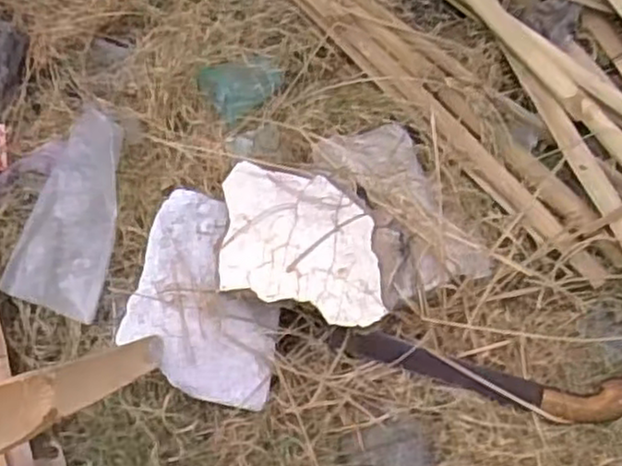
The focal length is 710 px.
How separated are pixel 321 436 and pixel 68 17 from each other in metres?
0.60

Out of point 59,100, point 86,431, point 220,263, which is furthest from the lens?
point 59,100

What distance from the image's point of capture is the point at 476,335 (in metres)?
0.75

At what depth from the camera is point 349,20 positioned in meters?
0.88

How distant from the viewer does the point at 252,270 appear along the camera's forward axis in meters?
0.65

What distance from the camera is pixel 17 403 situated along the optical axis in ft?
1.12

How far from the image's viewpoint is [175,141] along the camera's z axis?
831mm

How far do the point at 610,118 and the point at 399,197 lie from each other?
0.30 metres

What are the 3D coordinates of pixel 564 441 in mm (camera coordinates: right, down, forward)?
(259, 213, 731)

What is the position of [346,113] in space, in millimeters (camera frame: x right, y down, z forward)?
(39, -130, 785)

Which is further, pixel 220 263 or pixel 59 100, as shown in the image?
pixel 59 100

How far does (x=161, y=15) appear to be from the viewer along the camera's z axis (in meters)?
0.87

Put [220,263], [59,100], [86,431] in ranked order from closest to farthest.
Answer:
[220,263] < [86,431] < [59,100]

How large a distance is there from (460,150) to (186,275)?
13.02 inches

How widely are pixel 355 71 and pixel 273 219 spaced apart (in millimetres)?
263

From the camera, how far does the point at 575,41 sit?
2.961 ft

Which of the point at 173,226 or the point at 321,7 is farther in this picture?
the point at 321,7

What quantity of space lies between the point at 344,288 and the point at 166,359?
0.19 m

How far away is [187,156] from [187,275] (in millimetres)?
191

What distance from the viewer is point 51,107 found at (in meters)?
0.84

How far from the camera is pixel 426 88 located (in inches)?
32.47

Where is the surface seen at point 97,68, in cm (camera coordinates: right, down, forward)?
(-26.3, -20.2, 87.8)
